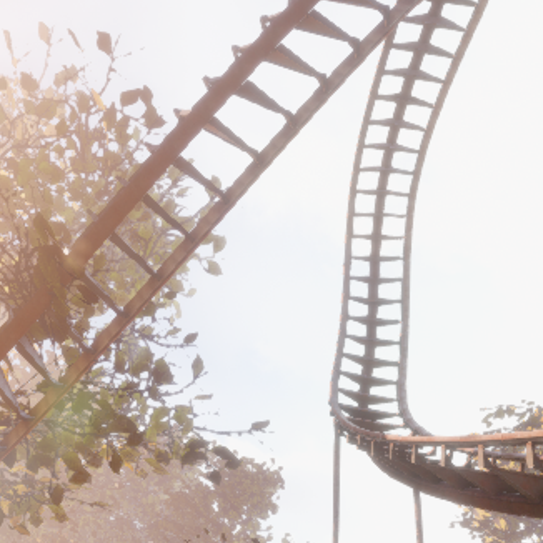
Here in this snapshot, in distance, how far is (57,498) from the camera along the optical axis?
11307mm

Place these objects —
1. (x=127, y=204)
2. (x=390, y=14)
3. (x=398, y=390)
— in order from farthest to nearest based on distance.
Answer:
(x=398, y=390)
(x=390, y=14)
(x=127, y=204)

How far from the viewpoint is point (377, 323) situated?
68.3ft

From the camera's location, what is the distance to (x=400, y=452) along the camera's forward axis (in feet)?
46.9

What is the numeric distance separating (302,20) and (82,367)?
758 centimetres

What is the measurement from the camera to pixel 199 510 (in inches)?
2367

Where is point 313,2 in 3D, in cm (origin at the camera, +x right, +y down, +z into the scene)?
(64, -476, 1022)

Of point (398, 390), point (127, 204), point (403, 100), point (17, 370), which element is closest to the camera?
point (127, 204)

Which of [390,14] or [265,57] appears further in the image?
[390,14]

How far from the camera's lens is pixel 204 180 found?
9416mm

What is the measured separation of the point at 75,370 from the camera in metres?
9.35

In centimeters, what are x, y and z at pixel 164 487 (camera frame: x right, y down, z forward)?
(-1616, 3225, 7570)

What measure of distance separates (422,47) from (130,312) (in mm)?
13857

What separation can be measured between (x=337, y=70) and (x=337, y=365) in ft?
35.7

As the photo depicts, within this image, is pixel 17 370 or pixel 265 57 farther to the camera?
pixel 17 370

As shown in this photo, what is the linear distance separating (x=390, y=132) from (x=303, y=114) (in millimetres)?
11564

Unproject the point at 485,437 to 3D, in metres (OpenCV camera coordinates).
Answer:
(3.31, 2.68, 9.09)

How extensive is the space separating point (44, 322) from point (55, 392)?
136 centimetres

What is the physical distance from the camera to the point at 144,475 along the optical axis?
17.3m

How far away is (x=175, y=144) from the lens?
9326mm

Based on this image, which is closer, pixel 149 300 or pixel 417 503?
pixel 149 300

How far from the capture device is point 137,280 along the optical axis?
53.1 feet

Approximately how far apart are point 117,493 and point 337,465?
5573 cm
